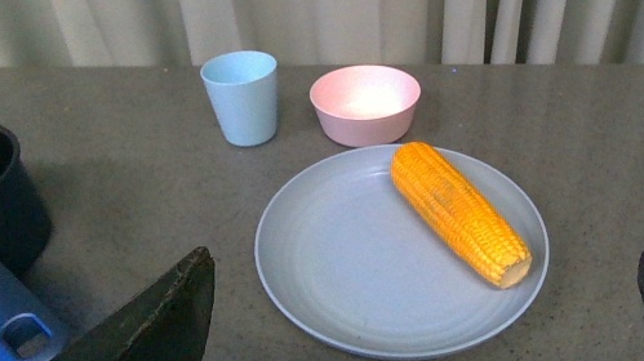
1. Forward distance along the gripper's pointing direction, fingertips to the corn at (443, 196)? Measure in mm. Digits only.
258
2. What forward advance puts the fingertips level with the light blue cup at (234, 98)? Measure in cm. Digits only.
39.2
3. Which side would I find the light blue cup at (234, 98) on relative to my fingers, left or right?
left
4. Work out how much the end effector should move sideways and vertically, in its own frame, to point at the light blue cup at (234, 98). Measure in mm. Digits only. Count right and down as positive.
[-158, +149]
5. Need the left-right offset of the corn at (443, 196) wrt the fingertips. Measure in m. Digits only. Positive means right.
+0.040
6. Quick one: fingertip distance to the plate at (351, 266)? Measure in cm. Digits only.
31.5
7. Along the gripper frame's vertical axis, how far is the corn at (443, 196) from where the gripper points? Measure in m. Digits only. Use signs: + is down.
+0.172
